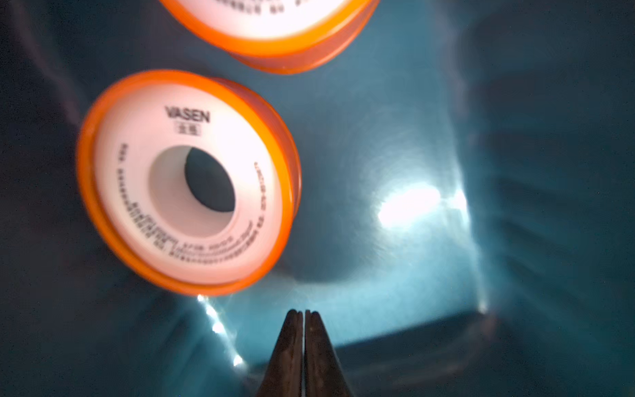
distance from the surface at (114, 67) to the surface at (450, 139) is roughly 13.1 cm
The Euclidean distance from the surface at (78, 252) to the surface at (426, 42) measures 14.2 cm.
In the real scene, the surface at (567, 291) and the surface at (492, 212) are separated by 2.8 cm, point to point.
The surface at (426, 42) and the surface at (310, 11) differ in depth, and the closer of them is the surface at (310, 11).
